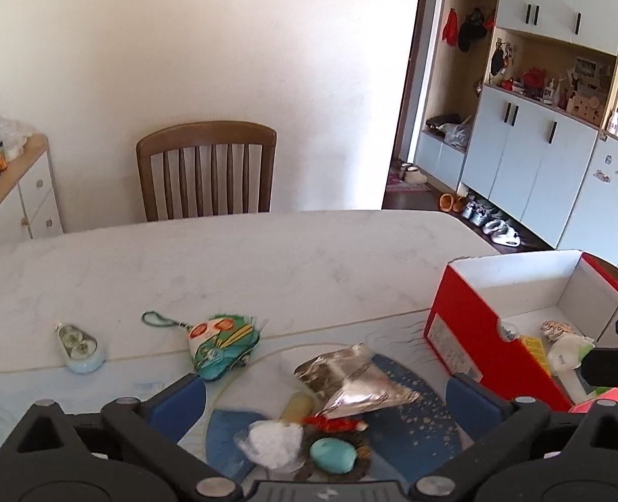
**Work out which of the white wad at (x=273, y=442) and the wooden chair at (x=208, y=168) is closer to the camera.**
The white wad

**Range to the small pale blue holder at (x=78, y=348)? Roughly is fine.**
Around 36 centimetres

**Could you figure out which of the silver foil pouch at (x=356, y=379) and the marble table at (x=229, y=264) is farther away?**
The marble table

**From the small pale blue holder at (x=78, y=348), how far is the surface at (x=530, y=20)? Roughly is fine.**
Around 274 centimetres

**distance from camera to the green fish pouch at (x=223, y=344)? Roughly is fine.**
Around 36 centimetres

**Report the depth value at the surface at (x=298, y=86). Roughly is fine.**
Around 123 centimetres

